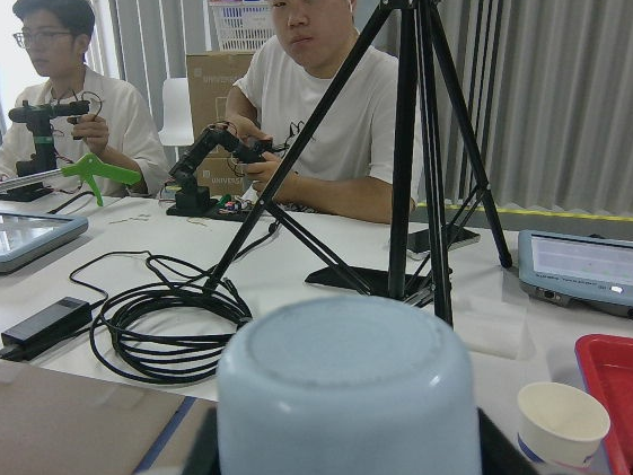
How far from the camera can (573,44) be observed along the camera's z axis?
287.9 cm

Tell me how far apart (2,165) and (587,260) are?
1.689 metres

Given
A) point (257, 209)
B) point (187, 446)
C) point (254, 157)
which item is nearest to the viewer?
point (187, 446)

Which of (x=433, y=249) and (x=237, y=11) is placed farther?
(x=237, y=11)

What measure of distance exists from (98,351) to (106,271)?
240mm

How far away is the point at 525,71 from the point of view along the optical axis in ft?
9.800

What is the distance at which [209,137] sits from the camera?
4.049 ft

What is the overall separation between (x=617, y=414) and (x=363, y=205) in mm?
646

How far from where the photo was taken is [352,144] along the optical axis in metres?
1.241

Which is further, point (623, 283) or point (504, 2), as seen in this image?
point (504, 2)

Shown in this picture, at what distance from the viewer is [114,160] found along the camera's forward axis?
1.394m

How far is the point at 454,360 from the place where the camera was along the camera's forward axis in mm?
109

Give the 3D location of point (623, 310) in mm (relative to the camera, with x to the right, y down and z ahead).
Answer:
(419, 100, 723)

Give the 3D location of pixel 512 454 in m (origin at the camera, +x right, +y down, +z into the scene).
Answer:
(0.046, 0.051, 0.124)

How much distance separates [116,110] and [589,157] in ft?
8.715

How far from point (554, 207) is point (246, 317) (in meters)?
2.981

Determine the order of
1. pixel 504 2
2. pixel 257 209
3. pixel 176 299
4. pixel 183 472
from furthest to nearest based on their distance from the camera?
1. pixel 504 2
2. pixel 176 299
3. pixel 257 209
4. pixel 183 472

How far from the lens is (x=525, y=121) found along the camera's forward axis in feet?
10.131

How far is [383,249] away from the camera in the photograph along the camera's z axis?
0.957 metres

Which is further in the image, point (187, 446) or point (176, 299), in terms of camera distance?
point (176, 299)

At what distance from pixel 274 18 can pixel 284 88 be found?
0.206 meters

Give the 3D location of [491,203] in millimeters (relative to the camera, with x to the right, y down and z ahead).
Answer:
(259, -50, 784)

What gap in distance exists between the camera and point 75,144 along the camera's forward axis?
53.62 inches
